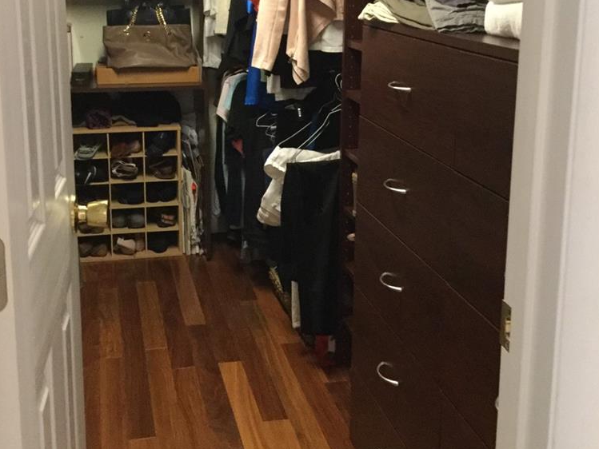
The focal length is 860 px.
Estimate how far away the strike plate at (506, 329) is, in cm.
102.1
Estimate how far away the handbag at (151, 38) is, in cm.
380.7
